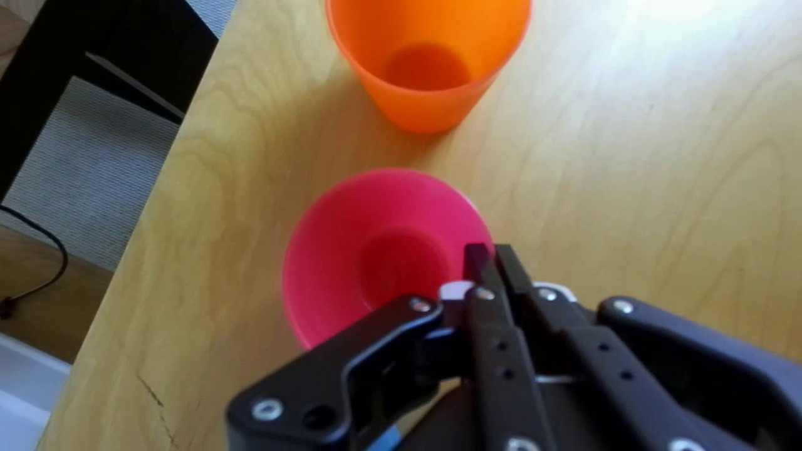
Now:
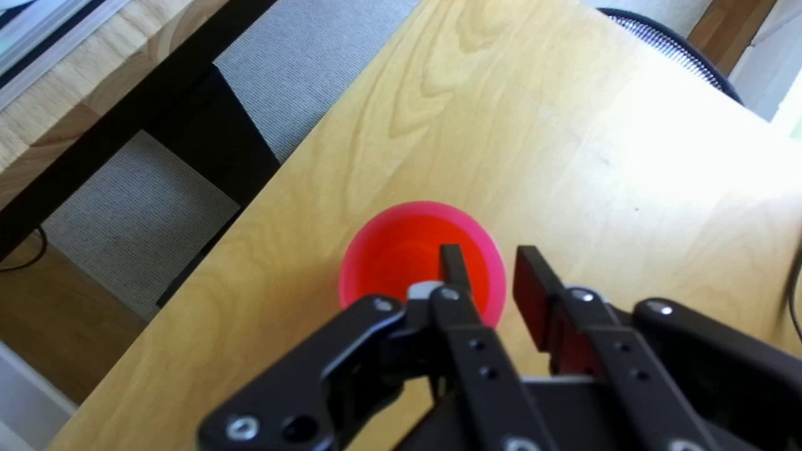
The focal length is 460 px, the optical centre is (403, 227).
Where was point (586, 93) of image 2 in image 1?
out of view
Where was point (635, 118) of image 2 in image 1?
out of view
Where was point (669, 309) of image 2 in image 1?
on the gripper
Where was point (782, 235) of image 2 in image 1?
out of view
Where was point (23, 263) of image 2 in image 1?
[52, 279]
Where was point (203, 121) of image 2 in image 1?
[160, 36]
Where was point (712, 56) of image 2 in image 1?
out of view
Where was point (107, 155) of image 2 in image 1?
[60, 81]
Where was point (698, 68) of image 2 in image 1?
out of view
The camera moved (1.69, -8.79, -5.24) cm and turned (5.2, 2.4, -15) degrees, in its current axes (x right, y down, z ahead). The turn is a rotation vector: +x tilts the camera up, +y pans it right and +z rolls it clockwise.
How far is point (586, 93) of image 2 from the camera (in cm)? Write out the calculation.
Same point in image 1: out of view, so can't triangulate
Estimated depth ≈ 34.3 cm
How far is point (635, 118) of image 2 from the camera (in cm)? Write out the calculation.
Same point in image 1: out of view, so can't triangulate
Estimated depth ≈ 34.1 cm
